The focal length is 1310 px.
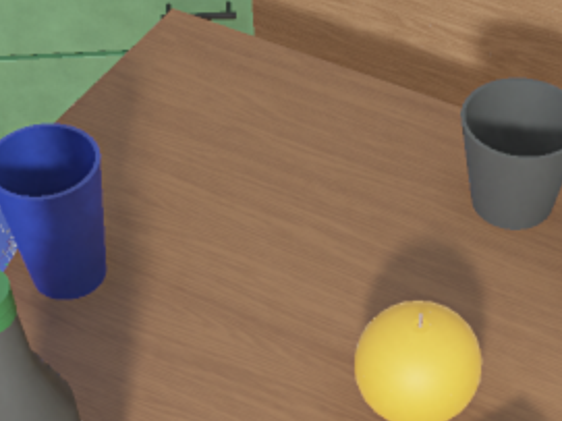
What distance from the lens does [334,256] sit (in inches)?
37.11

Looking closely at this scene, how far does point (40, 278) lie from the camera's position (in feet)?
2.99

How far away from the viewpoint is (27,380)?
651 millimetres

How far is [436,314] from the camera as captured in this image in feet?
2.64

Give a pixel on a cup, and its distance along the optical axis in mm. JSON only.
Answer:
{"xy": [52, 222], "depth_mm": 859}
